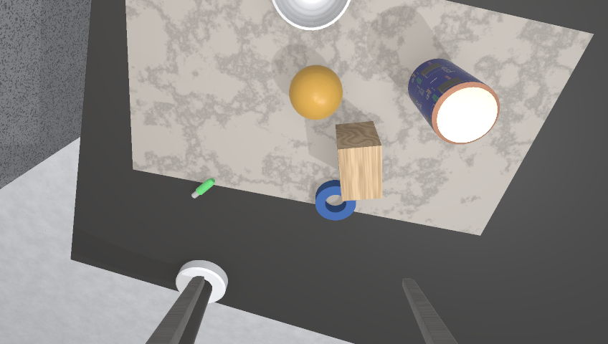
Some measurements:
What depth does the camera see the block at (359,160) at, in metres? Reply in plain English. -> The range from the camera to the block at (359,160) is 0.43 metres.
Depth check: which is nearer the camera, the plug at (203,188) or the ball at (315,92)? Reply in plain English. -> In the depth comparison of the plug at (203,188) and the ball at (315,92), the closer one is the ball.
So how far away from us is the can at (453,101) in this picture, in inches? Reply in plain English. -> The can at (453,101) is at a depth of 14 inches.
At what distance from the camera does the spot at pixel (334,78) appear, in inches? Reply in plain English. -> The spot at pixel (334,78) appears at a camera distance of 16 inches.
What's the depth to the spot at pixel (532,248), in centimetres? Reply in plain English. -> In this image, the depth of the spot at pixel (532,248) is roughly 58 centimetres.
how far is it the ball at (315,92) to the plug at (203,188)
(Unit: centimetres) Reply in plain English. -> Between the ball at (315,92) and the plug at (203,188), the distance is 24 centimetres.
